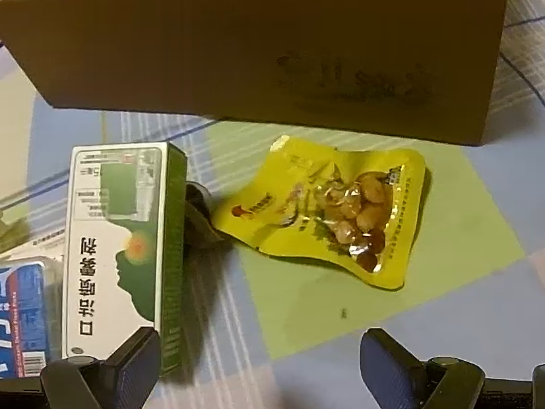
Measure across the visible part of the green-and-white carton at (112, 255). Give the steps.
True span ≈ 6.2 cm
Opposite edges: (65, 254), (182, 258)
Span in the image = √((182 − 65)² + (258 − 254)²) = 117 px
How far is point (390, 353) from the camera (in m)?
0.111
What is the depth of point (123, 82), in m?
0.336
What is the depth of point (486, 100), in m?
0.249
